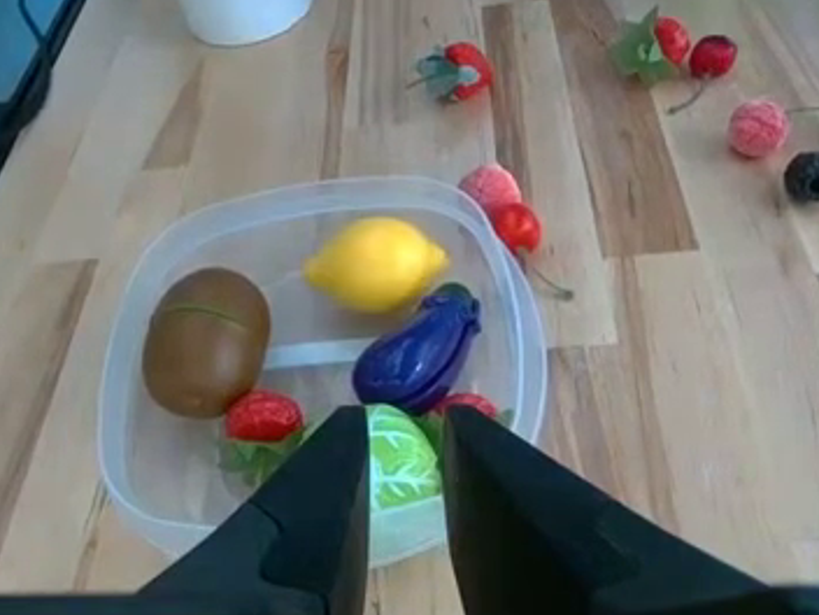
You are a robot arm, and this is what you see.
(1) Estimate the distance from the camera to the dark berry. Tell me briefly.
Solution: I'd say 34.3cm.
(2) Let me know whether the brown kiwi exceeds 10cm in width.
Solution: no
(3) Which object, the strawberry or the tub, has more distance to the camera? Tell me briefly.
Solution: The strawberry sits farther back.
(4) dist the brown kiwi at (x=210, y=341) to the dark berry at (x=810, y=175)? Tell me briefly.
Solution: The distance is about 27.8cm.
